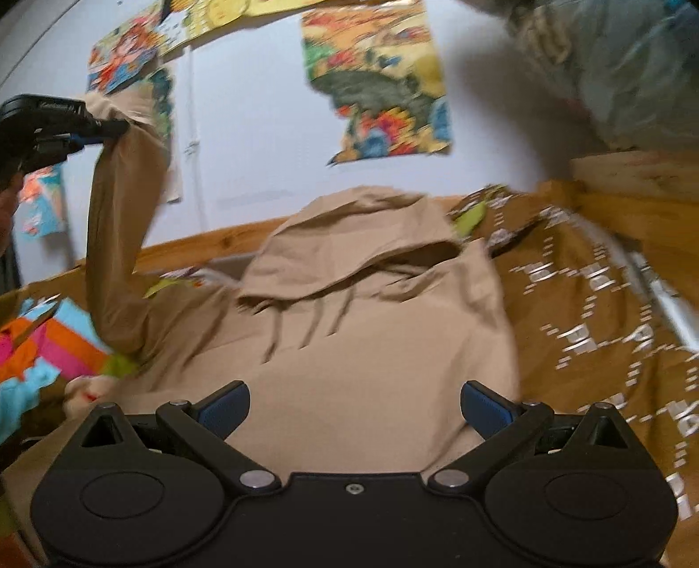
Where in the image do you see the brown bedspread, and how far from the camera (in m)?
(609, 309), 0.244 m

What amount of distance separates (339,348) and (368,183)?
36.0 cm

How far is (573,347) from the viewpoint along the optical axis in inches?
9.72

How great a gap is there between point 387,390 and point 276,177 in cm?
48.6

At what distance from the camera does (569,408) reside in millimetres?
200

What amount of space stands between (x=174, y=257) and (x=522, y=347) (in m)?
0.639

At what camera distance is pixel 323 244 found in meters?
0.504

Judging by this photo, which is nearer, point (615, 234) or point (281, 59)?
point (615, 234)

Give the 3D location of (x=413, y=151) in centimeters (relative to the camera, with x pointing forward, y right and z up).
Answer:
(58.2, 11.8, 24.9)

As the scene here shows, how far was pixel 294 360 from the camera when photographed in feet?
1.176

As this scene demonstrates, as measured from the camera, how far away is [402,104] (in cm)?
56.0

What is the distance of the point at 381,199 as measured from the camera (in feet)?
1.666

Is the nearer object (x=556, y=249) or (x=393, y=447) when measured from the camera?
(x=393, y=447)

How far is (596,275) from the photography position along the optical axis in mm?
272

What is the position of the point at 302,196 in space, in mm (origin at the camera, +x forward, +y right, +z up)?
(631, -92, 172)

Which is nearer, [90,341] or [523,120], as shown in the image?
[90,341]

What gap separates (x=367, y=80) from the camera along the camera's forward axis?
1.816 ft

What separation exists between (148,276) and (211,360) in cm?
27.6
